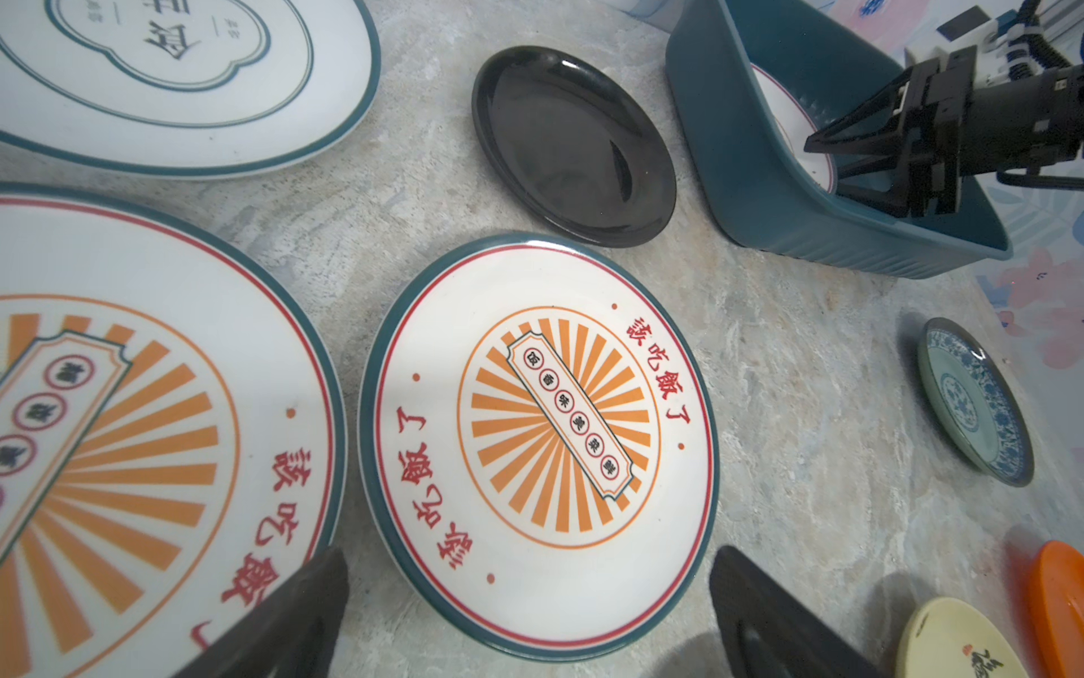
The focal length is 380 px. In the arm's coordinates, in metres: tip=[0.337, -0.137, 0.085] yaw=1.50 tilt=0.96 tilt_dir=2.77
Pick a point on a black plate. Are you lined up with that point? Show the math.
Black plate: pixel (573, 147)
Going straight down, the gripper lands at: (471, 549)
Gap right in the picture ~ 0.057 m
Gap up in the picture ~ 0.233 m
Picture right, in the arm's axes = (cos(yaw), sin(yaw)) = (cos(1.50), sin(1.50)) = (0.071, 0.997)
Picture up, in the arm's axes = (-sin(yaw), cos(yaw)) = (-0.997, 0.071)
Move = gap right * picture right + gap up * picture up = 0.057 * (0.071, 0.997) + 0.233 * (-0.997, 0.071) = (-0.228, 0.073) m
Target = tip + move = (0.337, -0.137) + (-0.228, 0.073) = (0.109, -0.064) m
Distance to move = sqrt((-0.228)**2 + 0.073**2) = 0.239 m
Lined up (within 0.02 m)? 0.239 >= 0.02, so no
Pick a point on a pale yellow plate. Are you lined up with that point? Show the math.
Pale yellow plate: pixel (950, 643)
Going straight down, the gripper lands at: (471, 549)
Gap right in the picture ~ 0.329 m
Gap up in the picture ~ -0.060 m
Picture right, in the arm's axes = (cos(yaw), sin(yaw)) = (cos(1.50), sin(1.50)) = (0.071, 0.997)
Picture up, in the arm's axes = (-sin(yaw), cos(yaw)) = (-0.997, 0.071)
Move = gap right * picture right + gap up * picture up = 0.329 * (0.071, 0.997) + (-0.060) * (-0.997, 0.071) = (0.083, 0.324) m
Target = tip + move = (0.337, -0.137) + (0.083, 0.324) = (0.420, 0.187) m
Distance to move = sqrt(0.083**2 + 0.324**2) = 0.334 m
Lined up (within 0.02 m)? 0.334 >= 0.02, so no
